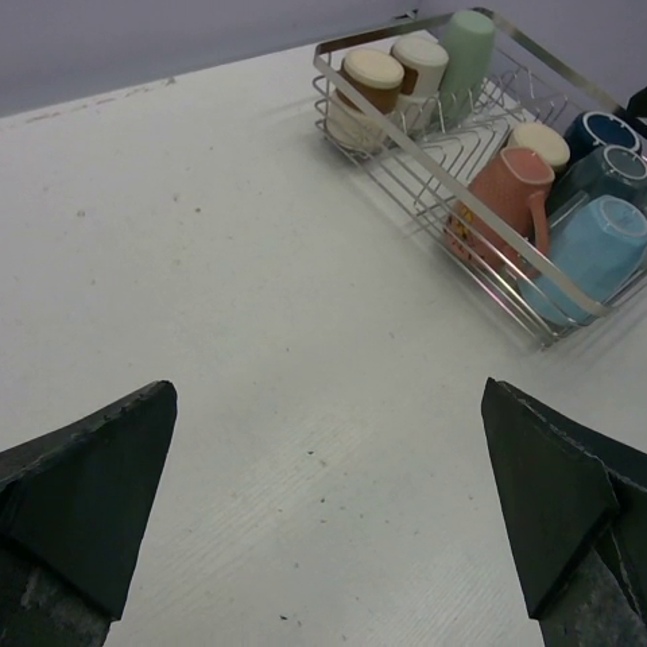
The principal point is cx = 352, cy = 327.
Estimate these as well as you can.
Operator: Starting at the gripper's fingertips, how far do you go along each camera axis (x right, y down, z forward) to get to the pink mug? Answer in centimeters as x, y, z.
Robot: (15.3, -15.3, 32.5)
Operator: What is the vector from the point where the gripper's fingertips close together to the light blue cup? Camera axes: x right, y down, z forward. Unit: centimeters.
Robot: (22.1, -9.5, 30.1)
